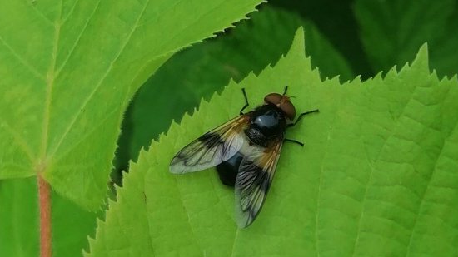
Q: Find the distance between the fly on leaf and the camera. (in metres) Just the number.
A: 0.202
Q: Measure longest side of the fly on leaf. (in metres) Just the number.
A: 0.015
